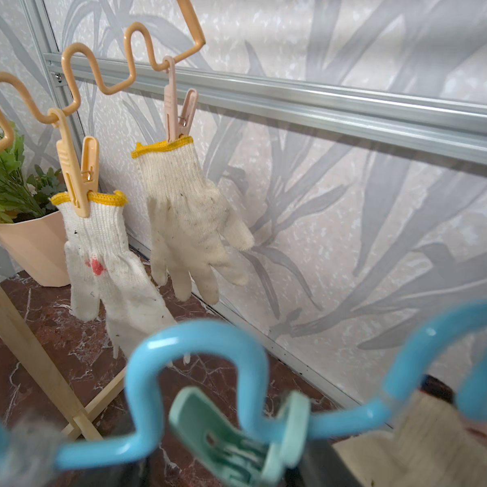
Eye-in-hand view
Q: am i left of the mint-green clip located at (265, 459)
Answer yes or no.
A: yes
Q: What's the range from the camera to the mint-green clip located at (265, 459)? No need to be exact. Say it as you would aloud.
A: three inches
